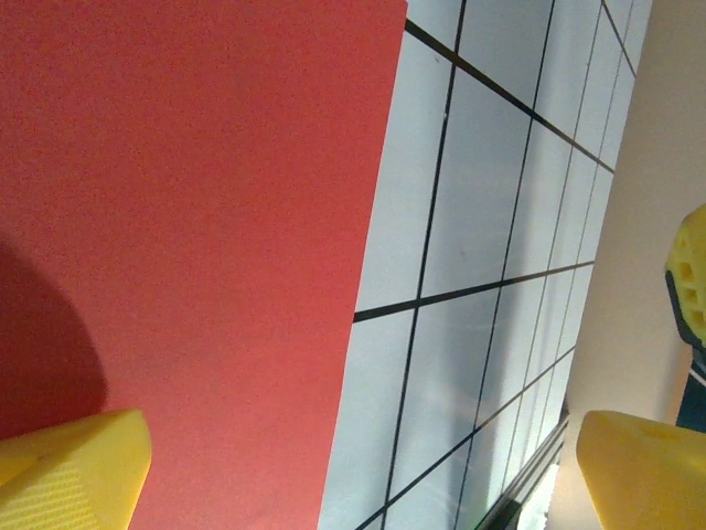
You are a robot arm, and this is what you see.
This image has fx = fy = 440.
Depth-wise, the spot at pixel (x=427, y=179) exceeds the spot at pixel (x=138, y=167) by 8.7 centimetres.
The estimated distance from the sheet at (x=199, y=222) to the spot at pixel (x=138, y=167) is 1.8 centimetres.
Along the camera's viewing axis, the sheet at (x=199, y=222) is 10.0 centimetres out.
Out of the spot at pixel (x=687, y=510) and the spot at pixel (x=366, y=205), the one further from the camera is the spot at pixel (x=366, y=205).
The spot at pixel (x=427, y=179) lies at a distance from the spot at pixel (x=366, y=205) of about 3.9 centimetres.
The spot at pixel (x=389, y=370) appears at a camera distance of 18.2 centimetres.
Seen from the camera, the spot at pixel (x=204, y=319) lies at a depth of 10.6 centimetres.
